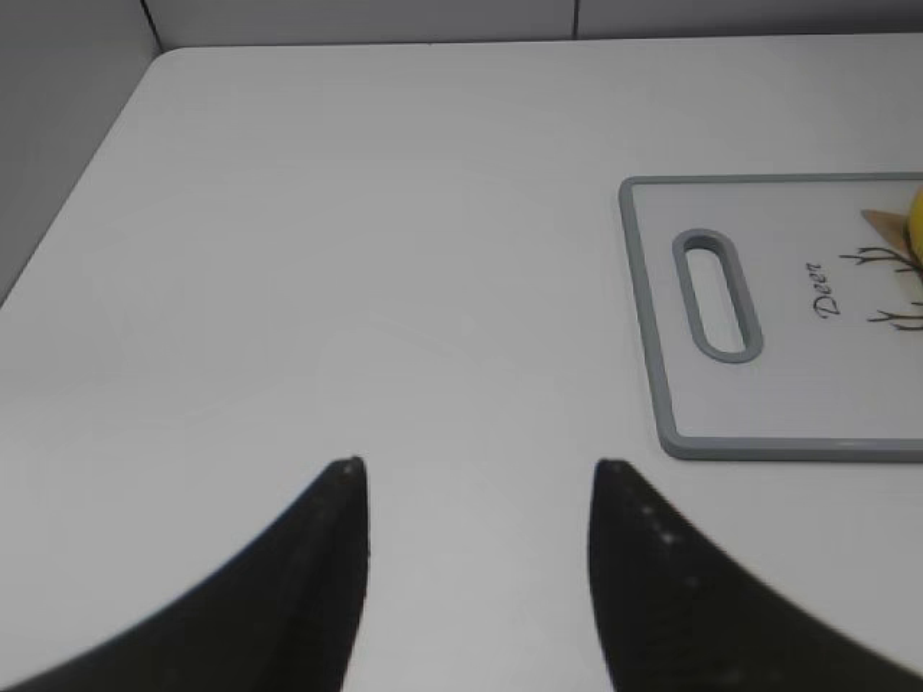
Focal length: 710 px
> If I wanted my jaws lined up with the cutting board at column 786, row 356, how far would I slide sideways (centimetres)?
Right: 18.3 centimetres
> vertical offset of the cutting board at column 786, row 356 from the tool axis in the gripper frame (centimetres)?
Down: 9.1 centimetres
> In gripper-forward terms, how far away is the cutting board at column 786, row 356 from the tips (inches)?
~11.1 inches
